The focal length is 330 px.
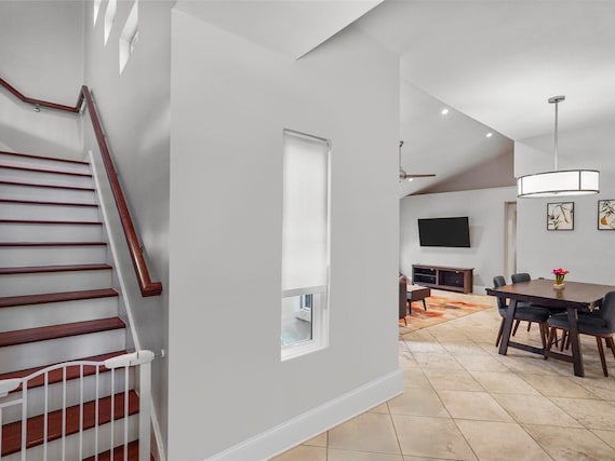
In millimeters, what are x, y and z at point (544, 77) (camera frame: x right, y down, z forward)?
(2374, -1542, 3363)

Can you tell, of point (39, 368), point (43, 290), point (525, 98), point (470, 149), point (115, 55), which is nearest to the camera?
point (39, 368)

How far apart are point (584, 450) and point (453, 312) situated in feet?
13.5

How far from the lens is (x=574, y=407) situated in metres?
2.77

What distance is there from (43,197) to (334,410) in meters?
3.20

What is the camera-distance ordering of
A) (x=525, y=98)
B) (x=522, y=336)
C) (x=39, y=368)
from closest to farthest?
(x=39, y=368) → (x=525, y=98) → (x=522, y=336)

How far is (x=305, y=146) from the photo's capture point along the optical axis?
2.30m

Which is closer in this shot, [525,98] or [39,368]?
[39,368]

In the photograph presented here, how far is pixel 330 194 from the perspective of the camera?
2.40 meters

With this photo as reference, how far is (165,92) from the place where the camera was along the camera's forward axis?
1.73 m

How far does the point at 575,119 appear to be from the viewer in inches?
181

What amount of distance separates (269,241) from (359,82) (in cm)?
150

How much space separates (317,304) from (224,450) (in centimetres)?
106

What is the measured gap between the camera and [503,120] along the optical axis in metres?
4.61

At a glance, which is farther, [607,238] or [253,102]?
[607,238]

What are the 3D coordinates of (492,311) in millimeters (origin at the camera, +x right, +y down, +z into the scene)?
(3501, 1539, 6326)

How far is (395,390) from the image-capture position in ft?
9.44

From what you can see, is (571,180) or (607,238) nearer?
(571,180)

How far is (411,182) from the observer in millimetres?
9076

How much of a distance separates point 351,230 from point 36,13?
541cm

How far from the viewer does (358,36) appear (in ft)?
8.43

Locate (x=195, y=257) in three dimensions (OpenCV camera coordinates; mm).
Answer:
(-605, 145, 1748)

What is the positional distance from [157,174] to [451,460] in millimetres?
2491
